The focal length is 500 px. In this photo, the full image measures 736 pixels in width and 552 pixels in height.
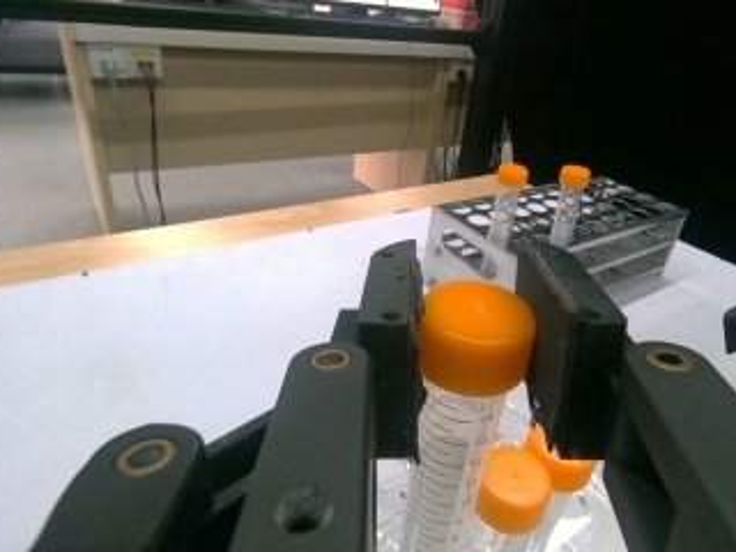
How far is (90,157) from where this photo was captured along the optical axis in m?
1.540

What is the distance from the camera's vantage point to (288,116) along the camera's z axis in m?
1.660

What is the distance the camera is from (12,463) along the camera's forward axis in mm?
268

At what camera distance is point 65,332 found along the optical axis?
0.358 meters

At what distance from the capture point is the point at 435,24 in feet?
4.938

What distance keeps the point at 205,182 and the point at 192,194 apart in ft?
0.519

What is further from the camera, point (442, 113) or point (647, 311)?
point (442, 113)

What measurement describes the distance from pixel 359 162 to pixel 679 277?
2.213m

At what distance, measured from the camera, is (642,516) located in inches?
2.57

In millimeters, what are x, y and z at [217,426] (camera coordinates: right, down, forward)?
(-86, 86, 295)

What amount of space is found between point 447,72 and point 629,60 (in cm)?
78.4

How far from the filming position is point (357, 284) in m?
0.438

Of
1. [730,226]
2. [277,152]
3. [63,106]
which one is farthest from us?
[63,106]

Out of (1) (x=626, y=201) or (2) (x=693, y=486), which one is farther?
(1) (x=626, y=201)

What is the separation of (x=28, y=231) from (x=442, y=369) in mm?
2157

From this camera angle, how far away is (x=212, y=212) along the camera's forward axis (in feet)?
6.989

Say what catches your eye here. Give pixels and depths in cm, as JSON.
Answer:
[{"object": "orange-capped centrifuge tube", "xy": [470, 380], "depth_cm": 9.3}]

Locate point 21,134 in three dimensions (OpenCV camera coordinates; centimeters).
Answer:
(-179.5, -73.9, 276.8)
